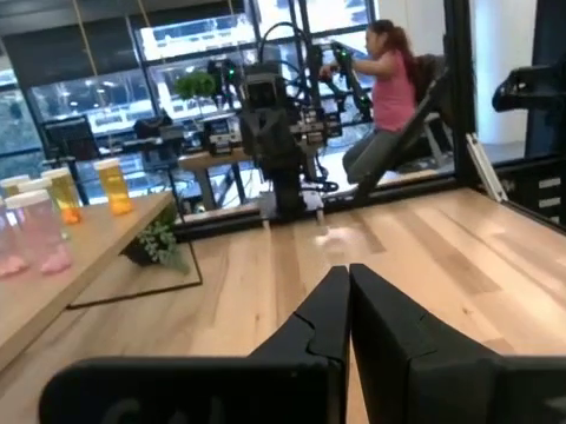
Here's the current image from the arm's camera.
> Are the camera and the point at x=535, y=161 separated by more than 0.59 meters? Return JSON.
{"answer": true}
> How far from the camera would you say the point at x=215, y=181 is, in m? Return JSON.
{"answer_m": 2.195}
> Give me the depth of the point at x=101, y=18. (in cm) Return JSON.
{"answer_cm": 406.1}
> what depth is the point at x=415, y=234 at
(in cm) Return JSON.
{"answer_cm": 59.1}
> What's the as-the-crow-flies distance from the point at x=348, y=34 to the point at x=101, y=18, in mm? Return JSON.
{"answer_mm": 2590}
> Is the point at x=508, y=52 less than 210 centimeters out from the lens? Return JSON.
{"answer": false}
